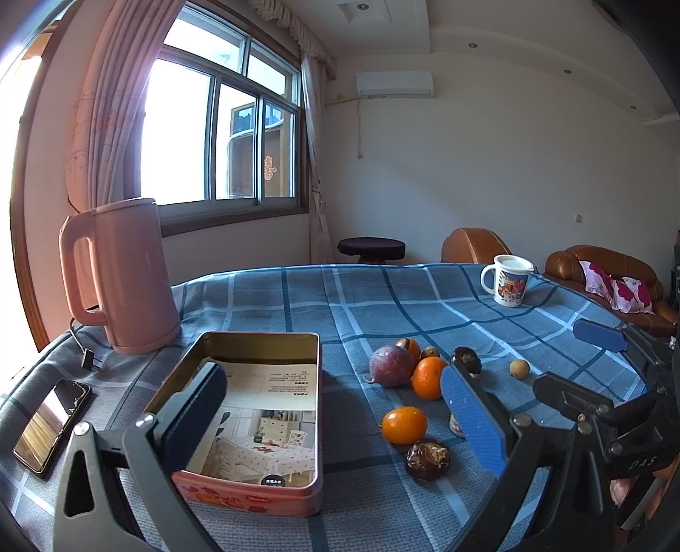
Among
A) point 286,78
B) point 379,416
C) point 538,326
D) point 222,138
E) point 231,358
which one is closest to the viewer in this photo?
point 379,416

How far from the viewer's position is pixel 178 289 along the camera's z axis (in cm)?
46.8

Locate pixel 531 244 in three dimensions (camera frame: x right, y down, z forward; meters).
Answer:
(2.059, -0.477, 2.081)

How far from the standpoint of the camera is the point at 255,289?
0.472 m

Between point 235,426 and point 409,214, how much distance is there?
2.560 meters

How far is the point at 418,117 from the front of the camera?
2081mm

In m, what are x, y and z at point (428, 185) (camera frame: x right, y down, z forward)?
(0.942, -1.037, 2.292)

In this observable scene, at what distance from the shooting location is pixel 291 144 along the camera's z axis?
214.2cm

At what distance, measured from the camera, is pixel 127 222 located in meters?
0.272

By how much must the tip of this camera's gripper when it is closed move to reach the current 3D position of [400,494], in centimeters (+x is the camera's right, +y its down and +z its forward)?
(5.2, 11.9, 1.6)

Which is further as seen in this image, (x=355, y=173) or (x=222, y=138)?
(x=355, y=173)

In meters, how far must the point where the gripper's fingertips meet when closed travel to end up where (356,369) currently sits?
0.190

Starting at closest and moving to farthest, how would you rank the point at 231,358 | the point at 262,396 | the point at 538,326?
the point at 262,396 → the point at 231,358 → the point at 538,326

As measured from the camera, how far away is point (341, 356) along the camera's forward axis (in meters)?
0.337

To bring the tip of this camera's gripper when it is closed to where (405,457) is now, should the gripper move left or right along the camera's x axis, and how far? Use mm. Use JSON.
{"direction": "right", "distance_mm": 62}

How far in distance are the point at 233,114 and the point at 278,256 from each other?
46.56 inches

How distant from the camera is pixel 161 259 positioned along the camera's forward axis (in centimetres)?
35.2

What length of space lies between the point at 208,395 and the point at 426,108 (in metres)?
2.868

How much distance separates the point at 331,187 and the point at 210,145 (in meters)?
1.555

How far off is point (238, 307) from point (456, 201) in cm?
244.8

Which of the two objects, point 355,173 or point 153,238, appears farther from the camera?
point 355,173

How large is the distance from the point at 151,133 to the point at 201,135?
376 millimetres

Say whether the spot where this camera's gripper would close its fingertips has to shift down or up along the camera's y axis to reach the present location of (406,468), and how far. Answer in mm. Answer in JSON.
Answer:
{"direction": "down", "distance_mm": 105}

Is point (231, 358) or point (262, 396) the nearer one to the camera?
point (262, 396)

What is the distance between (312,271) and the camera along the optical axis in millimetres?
520

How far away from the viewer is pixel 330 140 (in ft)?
8.041

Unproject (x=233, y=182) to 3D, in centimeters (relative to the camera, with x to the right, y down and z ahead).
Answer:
(-68.5, -74.8, 160.4)
